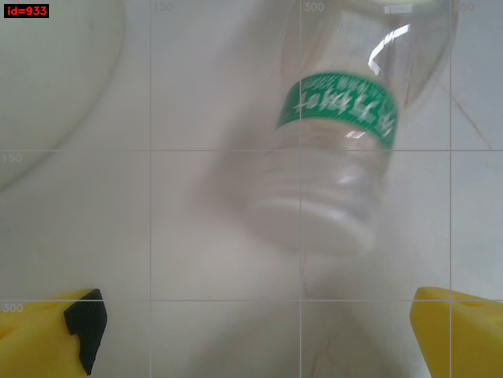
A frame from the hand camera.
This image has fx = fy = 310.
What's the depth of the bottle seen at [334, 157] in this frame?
8.6 cm

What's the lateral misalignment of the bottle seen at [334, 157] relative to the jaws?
right 2.1 cm

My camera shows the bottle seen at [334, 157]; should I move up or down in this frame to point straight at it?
up

